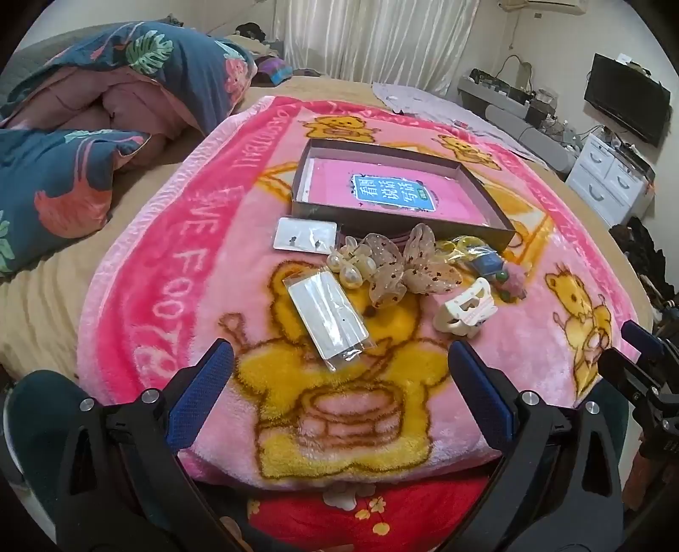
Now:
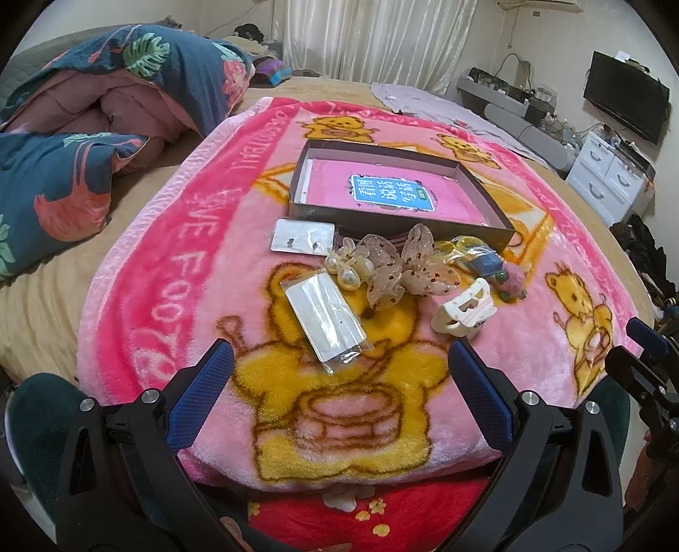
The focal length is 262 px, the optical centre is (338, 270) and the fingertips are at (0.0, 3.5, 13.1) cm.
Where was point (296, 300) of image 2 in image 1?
[298, 298]
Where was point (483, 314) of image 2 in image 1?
[484, 313]
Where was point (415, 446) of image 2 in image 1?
[417, 445]
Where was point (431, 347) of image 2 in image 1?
[433, 345]
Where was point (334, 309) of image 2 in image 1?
[336, 307]
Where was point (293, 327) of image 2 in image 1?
[295, 325]
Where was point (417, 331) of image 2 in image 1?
[419, 330]
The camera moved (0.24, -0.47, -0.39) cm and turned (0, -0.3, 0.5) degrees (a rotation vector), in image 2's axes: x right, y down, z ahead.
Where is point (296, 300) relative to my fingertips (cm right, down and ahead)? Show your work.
In image 1: (298, 298)
Lens distortion: small
Without the rotation = (298, 298) rotated by (0, 0.3, -0.5) degrees = (300, 298)
Parallax in x = 300 − 296 = 4 px, too small to triangulate
Depth ≈ 21.2 cm
Right of the camera = (x − centre x) × depth ÷ focal length = (296 − 338) × 21.2 ÷ 262 = -3.4 cm
Down from the camera = (y − centre y) × depth ÷ focal length = (300 − 270) × 21.2 ÷ 262 = 2.4 cm
Offset = (right, down, depth) − fingertips = (-3.4, 2.4, 21.2) − (0.0, 3.5, 13.1) = (-3.4, -1.1, 8.1) cm
Would closing now pinch that exact spot? no
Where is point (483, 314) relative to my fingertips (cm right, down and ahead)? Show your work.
In image 1: (484, 313)
Lens distortion: too large to triangulate
Depth ≈ 21.1 cm
Right of the camera ≈ 13.2 cm
Down from the camera ≈ 4.0 cm
Offset = (right, down, depth) − fingertips = (13.2, 4.0, 21.1) − (0.0, 3.5, 13.1) = (13.2, 0.5, 8.0) cm
Would closing now pinch that exact spot? no
